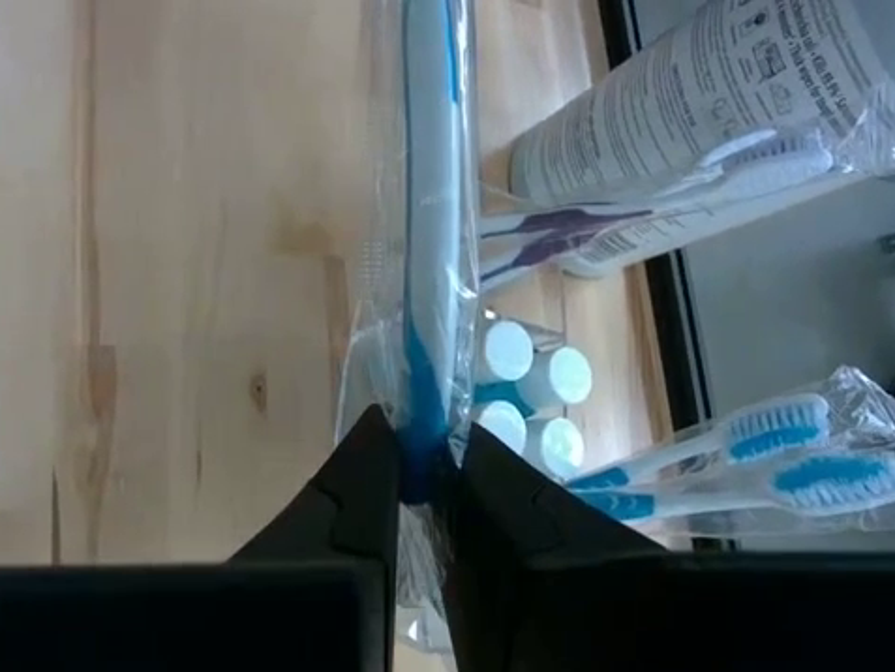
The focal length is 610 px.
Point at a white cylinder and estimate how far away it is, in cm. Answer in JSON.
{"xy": [505, 340], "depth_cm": 22.4}
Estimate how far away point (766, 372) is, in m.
1.893
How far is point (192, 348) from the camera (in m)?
0.268
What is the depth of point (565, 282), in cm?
38.0
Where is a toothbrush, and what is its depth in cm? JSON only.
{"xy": [835, 485], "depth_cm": 15.7}
